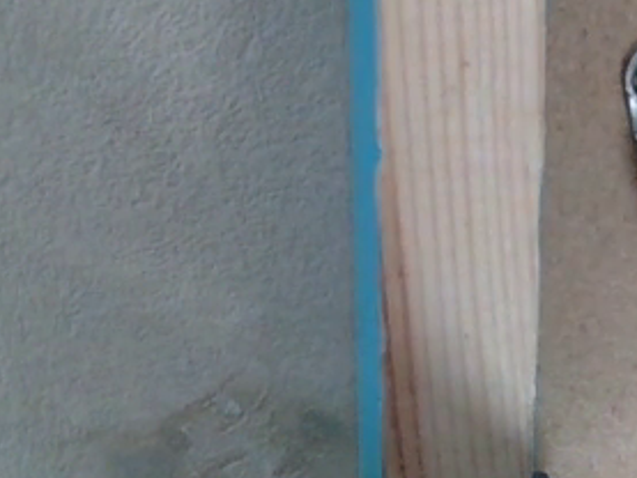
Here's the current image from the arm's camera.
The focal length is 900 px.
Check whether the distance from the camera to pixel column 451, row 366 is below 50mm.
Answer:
no
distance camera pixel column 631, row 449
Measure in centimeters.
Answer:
9.6
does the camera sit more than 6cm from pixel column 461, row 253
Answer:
yes
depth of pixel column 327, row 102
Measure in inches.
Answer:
3.6
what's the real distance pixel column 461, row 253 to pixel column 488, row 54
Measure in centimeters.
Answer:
1.7
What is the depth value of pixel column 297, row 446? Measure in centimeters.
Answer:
10.4
